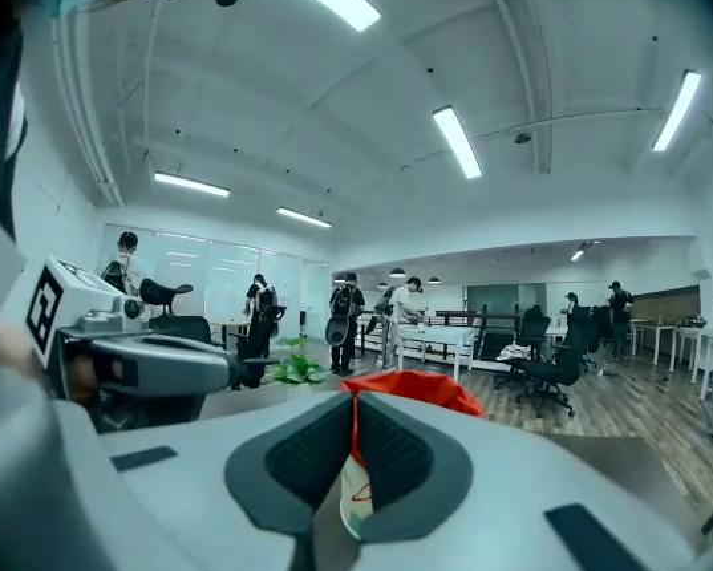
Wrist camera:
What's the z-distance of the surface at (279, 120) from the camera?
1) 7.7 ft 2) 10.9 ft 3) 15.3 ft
1
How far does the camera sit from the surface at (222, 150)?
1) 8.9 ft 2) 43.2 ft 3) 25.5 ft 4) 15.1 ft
1
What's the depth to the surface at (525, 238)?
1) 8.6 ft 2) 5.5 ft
1
